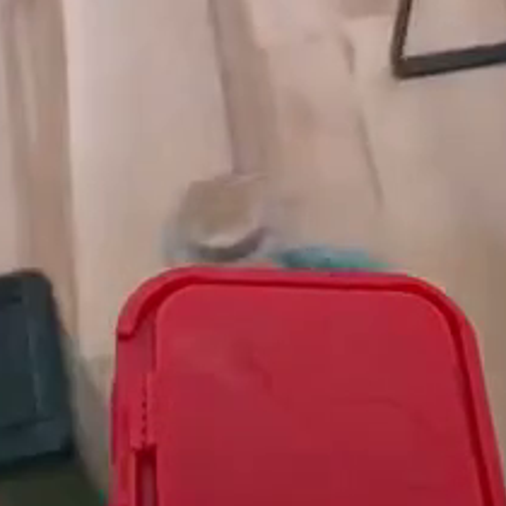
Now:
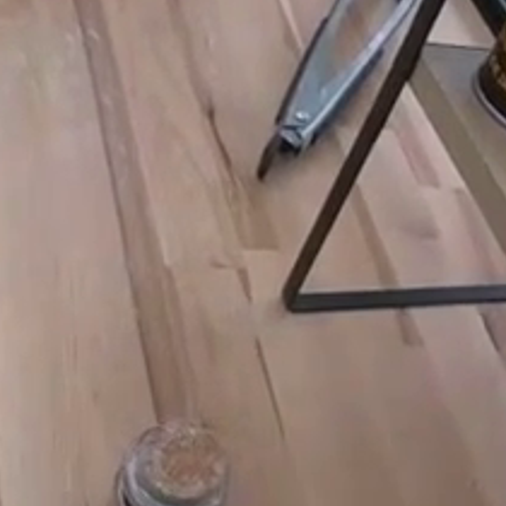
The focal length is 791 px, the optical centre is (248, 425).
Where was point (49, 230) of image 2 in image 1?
[137, 25]
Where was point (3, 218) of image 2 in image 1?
[92, 20]
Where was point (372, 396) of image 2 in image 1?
[495, 160]
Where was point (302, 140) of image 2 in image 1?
out of view
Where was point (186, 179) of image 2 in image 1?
out of view
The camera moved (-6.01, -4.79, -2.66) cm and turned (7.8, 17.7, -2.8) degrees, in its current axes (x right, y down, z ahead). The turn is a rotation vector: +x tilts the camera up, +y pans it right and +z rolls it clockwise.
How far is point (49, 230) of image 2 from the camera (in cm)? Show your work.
Same point in image 1: (137, 25)
Lens distortion: small
Without the rotation = (137, 25) rotated by (-7.8, -17.7, 2.8) degrees = (-98, 113)
Disparity in x = -98 - 49 = -147 px
Pixels from centre = -98 - 248 = -346 px
Depth = (focal length * move right - pixels from centre * move ahead) / disparity = (791 * (-6.01) - (-346) * (-2.66)) / (-147) = (-4753.91 - 920.36) / (-147) = -5674.27 / (-147) = 38.6 cm
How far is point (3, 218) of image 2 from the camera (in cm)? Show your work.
Same point in image 1: (92, 20)
Lens distortion: small
Without the rotation = (92, 20) rotated by (-7.8, -17.7, 2.8) degrees = (-149, 99)
Disparity in x = -149 - 3 = -152 px
Pixels from centre = -149 - 248 = -397 px
Depth = (focal length * move right - pixels from centre * move ahead) / disparity = (791 * (-6.01) - (-397) * (-2.66)) / (-152) = (-4753.91 - 1056.02) / (-152) = -5809.93 / (-152) = 38.2 cm
